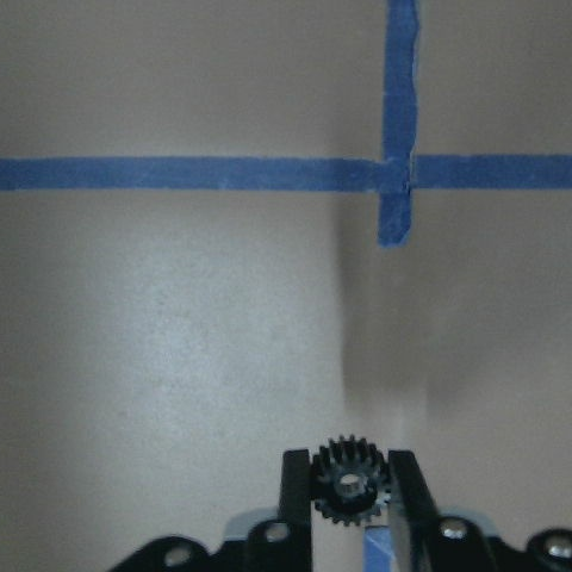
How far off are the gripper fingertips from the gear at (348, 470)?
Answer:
approx. 1.0 cm
